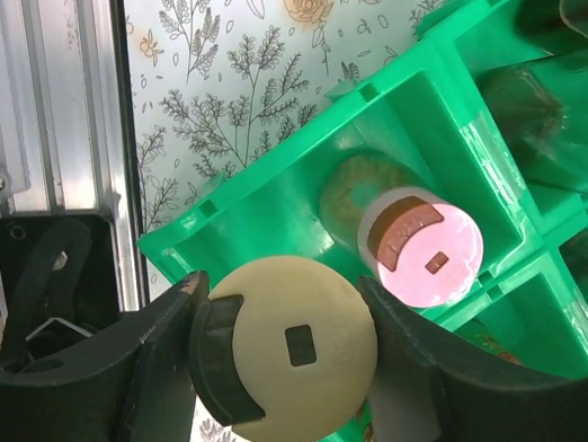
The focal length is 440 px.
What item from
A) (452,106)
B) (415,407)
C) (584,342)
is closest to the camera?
(415,407)

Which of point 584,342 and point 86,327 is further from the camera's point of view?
point 86,327

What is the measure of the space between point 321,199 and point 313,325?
172 mm

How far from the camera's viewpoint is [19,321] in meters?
0.277

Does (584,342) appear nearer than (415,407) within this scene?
No

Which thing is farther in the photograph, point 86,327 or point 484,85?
point 86,327

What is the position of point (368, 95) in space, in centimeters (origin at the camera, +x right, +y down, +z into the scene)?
(3.3, -5.5, 19.7)

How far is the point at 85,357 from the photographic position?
0.078 m

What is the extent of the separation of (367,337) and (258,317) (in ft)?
0.090

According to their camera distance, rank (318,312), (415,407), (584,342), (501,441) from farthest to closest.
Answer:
(584,342)
(318,312)
(415,407)
(501,441)

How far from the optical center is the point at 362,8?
0.268 m

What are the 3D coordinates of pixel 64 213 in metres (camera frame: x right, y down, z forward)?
(-0.144, -0.005, 0.273)

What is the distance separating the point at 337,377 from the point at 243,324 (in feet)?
0.086

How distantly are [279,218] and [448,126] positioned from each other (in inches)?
4.64

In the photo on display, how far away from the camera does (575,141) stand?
0.628ft

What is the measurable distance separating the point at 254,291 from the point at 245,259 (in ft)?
0.582

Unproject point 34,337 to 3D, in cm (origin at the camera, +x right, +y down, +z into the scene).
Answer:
(-16.3, 7.3, 27.0)

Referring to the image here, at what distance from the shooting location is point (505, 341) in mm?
327

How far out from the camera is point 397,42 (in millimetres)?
276

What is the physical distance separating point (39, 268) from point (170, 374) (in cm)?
21.6

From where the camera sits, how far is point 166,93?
0.263m

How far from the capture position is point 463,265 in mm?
187

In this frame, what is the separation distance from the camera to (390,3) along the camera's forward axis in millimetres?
270
